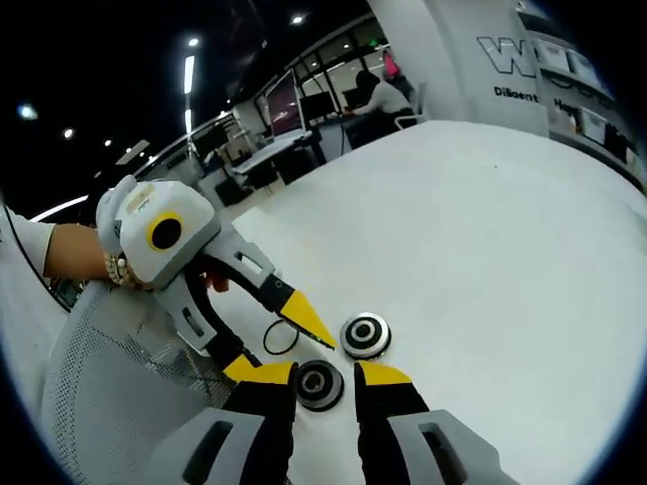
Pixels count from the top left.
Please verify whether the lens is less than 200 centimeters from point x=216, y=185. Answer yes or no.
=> no
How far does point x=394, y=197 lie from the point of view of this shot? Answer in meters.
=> 0.346 meters
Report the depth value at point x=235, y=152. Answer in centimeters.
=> 362.6 centimeters
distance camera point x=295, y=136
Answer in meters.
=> 0.633 meters
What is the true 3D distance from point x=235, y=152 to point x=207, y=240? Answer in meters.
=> 4.414 meters
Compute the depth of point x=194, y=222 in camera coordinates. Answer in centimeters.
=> 12.4 centimeters
